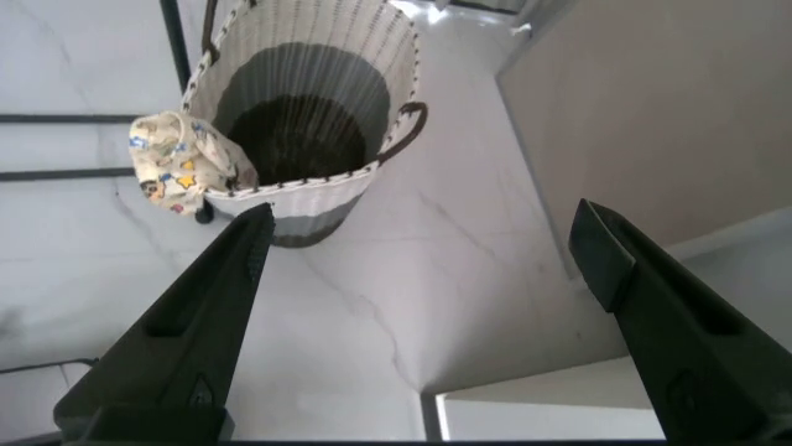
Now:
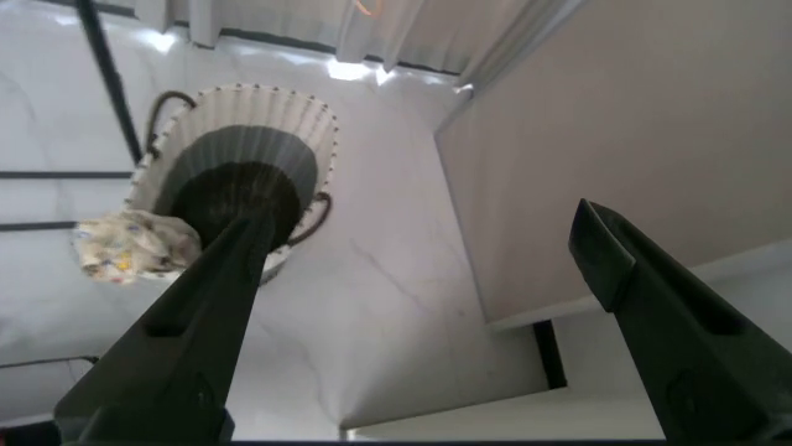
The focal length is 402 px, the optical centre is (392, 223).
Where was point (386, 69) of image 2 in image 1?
[438, 9]
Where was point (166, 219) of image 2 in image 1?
[228, 141]
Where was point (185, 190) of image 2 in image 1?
[236, 125]
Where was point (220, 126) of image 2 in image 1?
[278, 42]
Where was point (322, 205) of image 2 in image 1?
[411, 117]
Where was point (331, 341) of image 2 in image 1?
[403, 299]
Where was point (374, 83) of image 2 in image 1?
[426, 23]
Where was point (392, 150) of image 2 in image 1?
[452, 94]
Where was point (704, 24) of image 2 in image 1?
out of view
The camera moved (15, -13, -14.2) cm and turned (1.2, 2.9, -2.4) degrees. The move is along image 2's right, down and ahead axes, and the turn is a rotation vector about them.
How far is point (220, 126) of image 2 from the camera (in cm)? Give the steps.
Match in image 1: (278, 42)
Lens distortion: small
Without the rotation = (278, 42) rotated by (-1.2, -2.9, 2.4) degrees = (264, 44)
Parallax in y = 44 - 126 = -82 px
Pixels from centre = 44 - 223 = -179 px
Depth = (focal length × move down - pixels from centre × move ahead) / parallax = (402 × (-13) - (-179) × (-14.2)) / (-82) = (-5226 - 2541.8) / (-82) = -7767.8 / (-82) = 94.7 cm
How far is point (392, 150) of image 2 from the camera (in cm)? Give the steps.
Match in image 1: (452, 94)
Lens distortion: small
Without the rotation = (452, 94) rotated by (-1.2, -2.9, 2.4) degrees = (436, 106)
Parallax in x = 436 - 392 = 44 px
Pixels from centre = 436 - 392 = 44 px
Depth = (focal length × move right - pixels from centre × move ahead) / parallax = (402 × 15 - 44 × (-14.2)) / 44 = (6030 - (-624.8)) / 44 = 6654.8 / 44 = 151.2 cm
